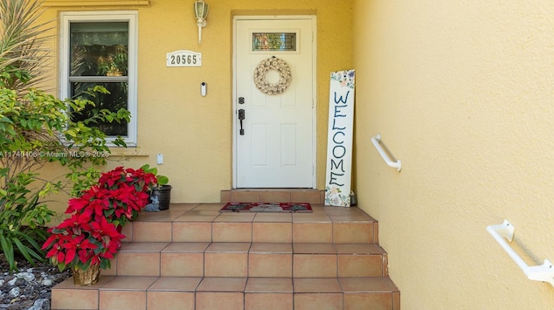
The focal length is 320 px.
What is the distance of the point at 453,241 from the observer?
1.39m

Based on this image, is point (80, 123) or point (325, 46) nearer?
point (80, 123)

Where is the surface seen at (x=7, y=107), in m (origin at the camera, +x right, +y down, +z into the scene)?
(-1.83, -0.32, 2.15)

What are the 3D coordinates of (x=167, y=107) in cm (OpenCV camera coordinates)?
(-120, -52, 347)

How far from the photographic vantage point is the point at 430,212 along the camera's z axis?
1599 millimetres

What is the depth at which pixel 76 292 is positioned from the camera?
2041 millimetres

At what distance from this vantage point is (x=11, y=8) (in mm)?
2621

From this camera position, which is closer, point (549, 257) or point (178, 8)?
point (549, 257)

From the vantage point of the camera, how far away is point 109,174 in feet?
8.16

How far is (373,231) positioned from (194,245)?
1377mm

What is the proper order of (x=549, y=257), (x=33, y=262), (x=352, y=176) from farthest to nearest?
(x=352, y=176) → (x=33, y=262) → (x=549, y=257)

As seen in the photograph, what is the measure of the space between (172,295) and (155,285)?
0.17 metres

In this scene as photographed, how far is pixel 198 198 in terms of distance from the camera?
3459mm

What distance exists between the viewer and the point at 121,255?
89.7 inches

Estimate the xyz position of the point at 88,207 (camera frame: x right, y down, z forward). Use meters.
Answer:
(-1.28, 0.35, 2.15)

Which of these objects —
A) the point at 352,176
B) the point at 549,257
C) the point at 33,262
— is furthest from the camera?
the point at 352,176

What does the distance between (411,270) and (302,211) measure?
1193 millimetres

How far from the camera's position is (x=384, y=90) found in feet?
7.62

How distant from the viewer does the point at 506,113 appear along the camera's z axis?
1.04m

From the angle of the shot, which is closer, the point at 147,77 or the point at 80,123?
the point at 80,123

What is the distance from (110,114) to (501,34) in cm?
305

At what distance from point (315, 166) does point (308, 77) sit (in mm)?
1005

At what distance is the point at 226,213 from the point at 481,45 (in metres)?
2.26
